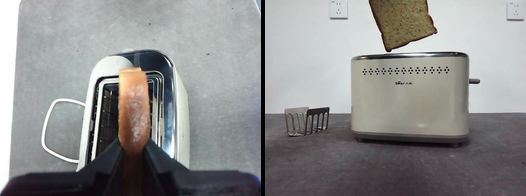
The camera is separated from the cream toaster seen at (167, 82) by 27.1 centimeters.
Looking through the camera, point (225, 110) is about 39.9 centimeters away.
Between point (251, 67) and point (40, 97), the one that lies farther from the camera is point (40, 97).
Straight-line distance, the cream toaster seen at (167, 82) to point (225, 110): 20.1 centimeters.
